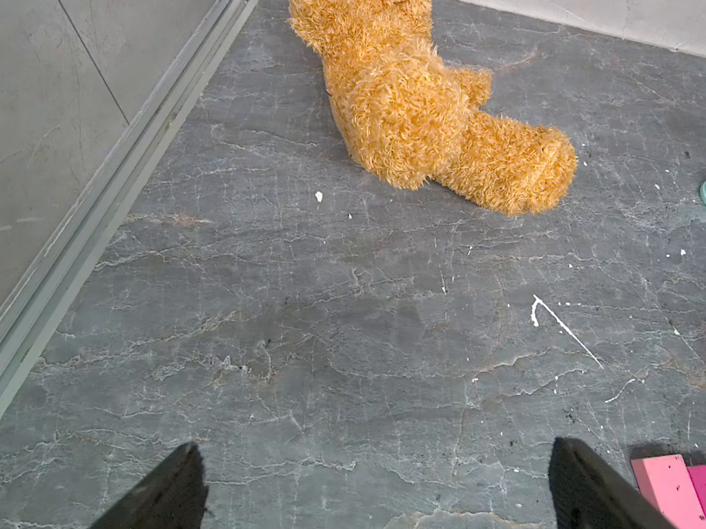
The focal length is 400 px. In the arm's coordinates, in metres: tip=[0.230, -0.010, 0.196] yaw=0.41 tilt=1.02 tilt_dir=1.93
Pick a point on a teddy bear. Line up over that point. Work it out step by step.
Teddy bear: pixel (416, 130)
Spot straight below the gripper: (357, 492)
Gap right in the picture ~ 0.023 m
Gap up in the picture ~ 0.150 m
Picture right, in the arm's axes = (cos(yaw), sin(yaw)) = (cos(0.41), sin(0.41)) = (0.917, 0.399)
Picture up, in the arm's axes = (-sin(yaw), cos(yaw)) = (-0.399, 0.917)
Move = gap right * picture right + gap up * picture up = 0.023 * (0.917, 0.399) + 0.150 * (-0.399, 0.917) = (-0.039, 0.147) m
Goal = tip + move = (0.230, -0.010) + (-0.039, 0.147) = (0.191, 0.137) m
Length of the move = sqrt((-0.039)**2 + 0.147**2) = 0.152 m
Lined up before moving (within 0.02 m)? 0.152 >= 0.02, so no
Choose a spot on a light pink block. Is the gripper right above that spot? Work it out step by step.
Light pink block: pixel (664, 479)
Spot straight below the gripper: (357, 492)
Gap right in the picture ~ 0.197 m
Gap up in the picture ~ 0.005 m
Picture right, in the arm's axes = (cos(yaw), sin(yaw)) = (cos(0.41), sin(0.41)) = (0.917, 0.399)
Picture up, in the arm's axes = (-sin(yaw), cos(yaw)) = (-0.399, 0.917)
Move = gap right * picture right + gap up * picture up = 0.197 * (0.917, 0.399) + 0.005 * (-0.399, 0.917) = (0.179, 0.083) m
Goal = tip + move = (0.230, -0.010) + (0.179, 0.083) = (0.409, 0.073) m
Length of the move = sqrt(0.179**2 + 0.083**2) = 0.197 m
Lined up (within 0.02 m)? 0.197 >= 0.02, so no
